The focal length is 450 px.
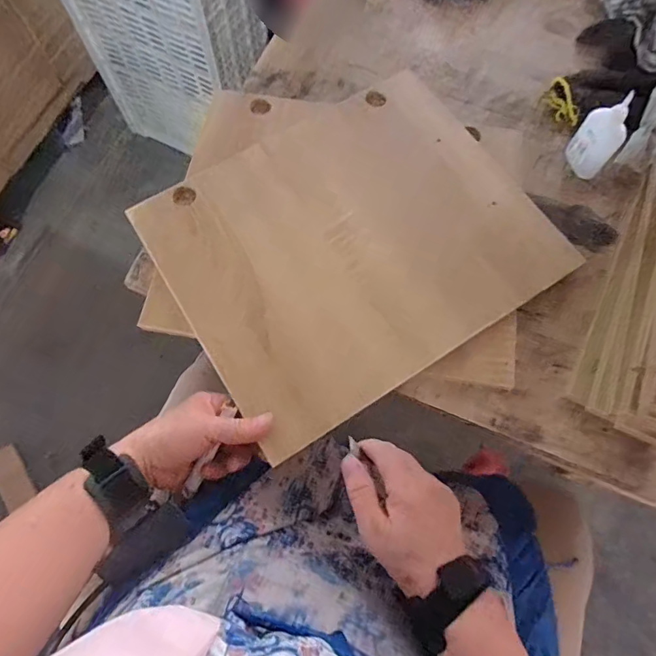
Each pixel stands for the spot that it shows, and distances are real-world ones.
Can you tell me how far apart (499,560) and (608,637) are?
1.101 m

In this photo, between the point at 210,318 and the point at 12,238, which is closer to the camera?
the point at 210,318

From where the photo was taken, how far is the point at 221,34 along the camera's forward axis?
1082mm

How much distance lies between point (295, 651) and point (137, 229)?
0.404 metres

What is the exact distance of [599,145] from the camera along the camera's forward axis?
1.606 feet

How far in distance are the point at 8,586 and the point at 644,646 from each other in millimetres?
1530

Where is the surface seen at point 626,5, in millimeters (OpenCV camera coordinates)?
(374, -404, 565)

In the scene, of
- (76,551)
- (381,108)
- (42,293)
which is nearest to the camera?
(76,551)

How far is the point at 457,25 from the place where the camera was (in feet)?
1.991

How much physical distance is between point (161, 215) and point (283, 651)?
1.349 feet

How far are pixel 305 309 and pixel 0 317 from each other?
140.4 centimetres

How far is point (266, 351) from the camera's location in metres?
0.434

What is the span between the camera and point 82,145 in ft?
5.084

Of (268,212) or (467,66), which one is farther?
(467,66)

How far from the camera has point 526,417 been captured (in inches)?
16.87

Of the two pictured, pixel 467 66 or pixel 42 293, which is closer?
pixel 467 66

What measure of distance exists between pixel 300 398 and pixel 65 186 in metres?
1.506

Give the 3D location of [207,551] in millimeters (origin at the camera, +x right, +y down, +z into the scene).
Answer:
(-98, 182, 368)

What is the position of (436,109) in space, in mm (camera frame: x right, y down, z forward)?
(127, -255, 527)

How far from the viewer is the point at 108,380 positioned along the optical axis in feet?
5.119

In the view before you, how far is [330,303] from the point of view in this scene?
452 mm

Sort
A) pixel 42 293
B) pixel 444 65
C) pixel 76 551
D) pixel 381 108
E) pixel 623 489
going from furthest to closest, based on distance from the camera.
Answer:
pixel 42 293
pixel 444 65
pixel 381 108
pixel 623 489
pixel 76 551

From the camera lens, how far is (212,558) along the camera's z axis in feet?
1.192
